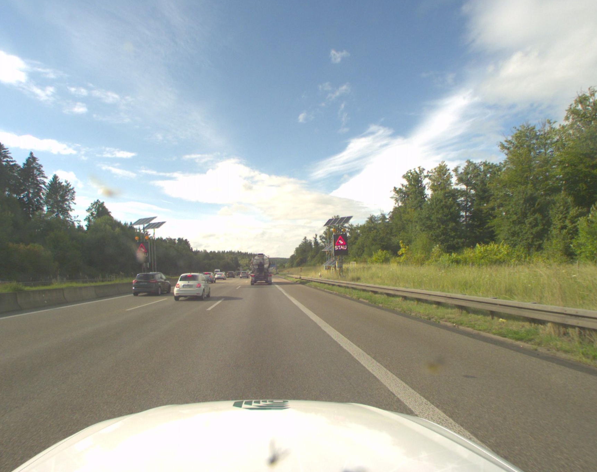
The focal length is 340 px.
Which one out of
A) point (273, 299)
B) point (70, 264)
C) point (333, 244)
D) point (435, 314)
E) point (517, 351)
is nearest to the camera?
point (517, 351)

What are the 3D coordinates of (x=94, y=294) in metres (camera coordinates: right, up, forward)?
(-13.01, -3.64, 19.69)

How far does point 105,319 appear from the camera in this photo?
10.4 meters

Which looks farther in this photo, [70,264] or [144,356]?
[70,264]

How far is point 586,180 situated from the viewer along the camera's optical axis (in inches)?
2397

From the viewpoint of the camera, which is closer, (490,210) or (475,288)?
(475,288)

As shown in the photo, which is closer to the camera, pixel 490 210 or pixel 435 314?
pixel 435 314

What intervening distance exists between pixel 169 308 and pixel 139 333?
19.3 ft

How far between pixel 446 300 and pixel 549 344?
13.2 feet

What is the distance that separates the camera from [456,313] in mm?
10586

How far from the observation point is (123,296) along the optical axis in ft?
69.7

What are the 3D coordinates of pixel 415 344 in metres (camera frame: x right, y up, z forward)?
(2.31, -2.17, 6.97)

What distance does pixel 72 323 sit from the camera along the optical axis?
9.40 metres

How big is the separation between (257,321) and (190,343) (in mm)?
3314

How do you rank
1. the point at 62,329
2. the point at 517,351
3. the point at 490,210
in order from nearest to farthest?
the point at 517,351, the point at 62,329, the point at 490,210

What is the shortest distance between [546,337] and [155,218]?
32300mm

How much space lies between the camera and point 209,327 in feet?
29.5

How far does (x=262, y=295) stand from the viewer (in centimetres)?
2130

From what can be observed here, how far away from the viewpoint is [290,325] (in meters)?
9.27

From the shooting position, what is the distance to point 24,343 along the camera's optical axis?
21.7 ft

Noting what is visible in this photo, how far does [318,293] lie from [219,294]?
6.75 metres

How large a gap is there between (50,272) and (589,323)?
205 feet

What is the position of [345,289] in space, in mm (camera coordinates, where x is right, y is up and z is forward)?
(2902, -3469, 22122)
